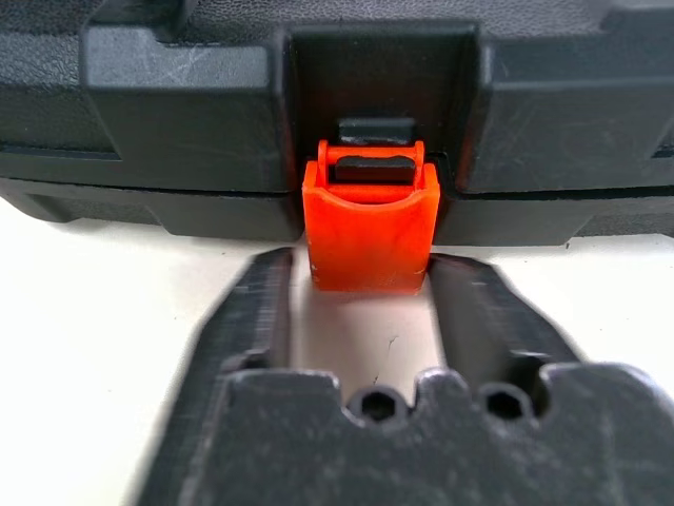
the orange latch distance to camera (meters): 0.08
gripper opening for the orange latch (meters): 0.03
